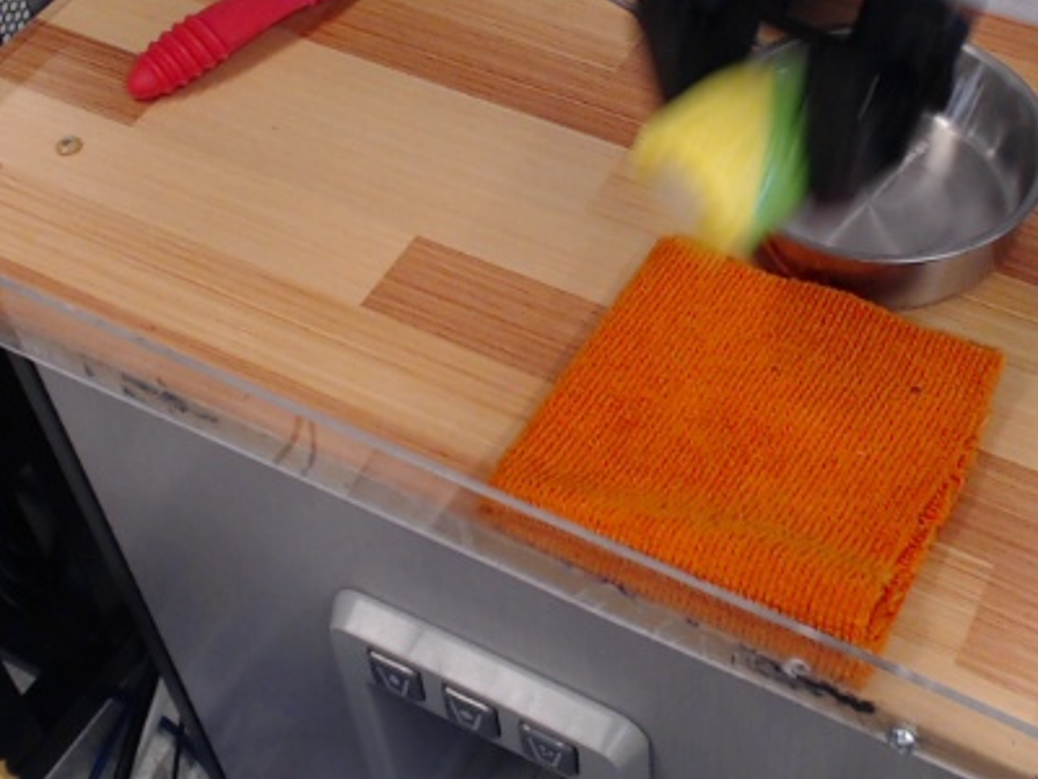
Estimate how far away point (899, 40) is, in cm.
34.4
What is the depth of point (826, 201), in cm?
37.0
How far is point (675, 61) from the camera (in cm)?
38.8
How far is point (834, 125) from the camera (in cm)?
35.2
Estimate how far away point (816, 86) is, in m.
0.350
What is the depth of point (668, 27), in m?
0.381
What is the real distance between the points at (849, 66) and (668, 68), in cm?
6.3
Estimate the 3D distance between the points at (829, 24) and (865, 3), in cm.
2.4
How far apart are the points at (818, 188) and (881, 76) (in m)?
0.036
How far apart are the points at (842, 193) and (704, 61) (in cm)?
5.4
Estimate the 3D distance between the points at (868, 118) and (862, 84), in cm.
1.1
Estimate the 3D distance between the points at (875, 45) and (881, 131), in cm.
3.9
